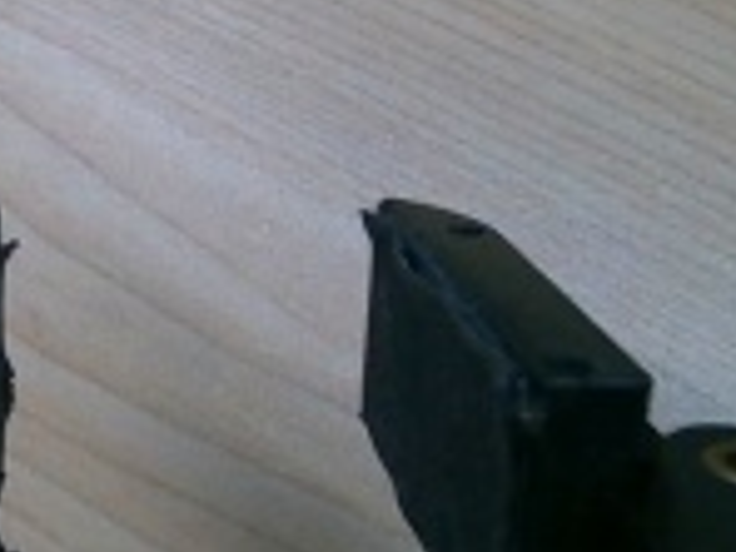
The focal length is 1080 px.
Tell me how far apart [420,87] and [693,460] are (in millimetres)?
96

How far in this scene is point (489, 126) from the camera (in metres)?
0.16

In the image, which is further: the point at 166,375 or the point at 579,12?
the point at 579,12

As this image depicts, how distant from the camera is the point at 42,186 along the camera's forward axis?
153 mm

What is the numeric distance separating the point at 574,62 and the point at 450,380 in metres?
0.09

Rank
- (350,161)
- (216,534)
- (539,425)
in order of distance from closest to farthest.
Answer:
(539,425)
(216,534)
(350,161)

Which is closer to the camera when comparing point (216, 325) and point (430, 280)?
point (430, 280)

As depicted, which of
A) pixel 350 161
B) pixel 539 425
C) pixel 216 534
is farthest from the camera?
pixel 350 161

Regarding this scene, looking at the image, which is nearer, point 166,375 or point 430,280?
point 430,280

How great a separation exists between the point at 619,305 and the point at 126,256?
6.5cm

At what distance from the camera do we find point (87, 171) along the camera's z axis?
155 millimetres

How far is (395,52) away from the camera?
0.540 feet

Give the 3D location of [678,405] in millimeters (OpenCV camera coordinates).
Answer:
(36, 15, 146)

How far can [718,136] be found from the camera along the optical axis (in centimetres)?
16.1

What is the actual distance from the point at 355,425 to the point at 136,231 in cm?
4.1

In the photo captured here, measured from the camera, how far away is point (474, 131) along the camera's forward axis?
0.16 metres

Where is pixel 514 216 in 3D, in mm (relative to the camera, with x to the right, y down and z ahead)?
(19, -8, 155)

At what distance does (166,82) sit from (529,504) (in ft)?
0.34

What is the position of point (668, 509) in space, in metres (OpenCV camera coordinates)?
(0.017, 0.014, 0.072)

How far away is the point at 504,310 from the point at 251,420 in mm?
67

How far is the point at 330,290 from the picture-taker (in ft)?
0.49

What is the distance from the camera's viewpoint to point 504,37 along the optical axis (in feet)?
0.55

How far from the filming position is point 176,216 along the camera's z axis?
153 millimetres
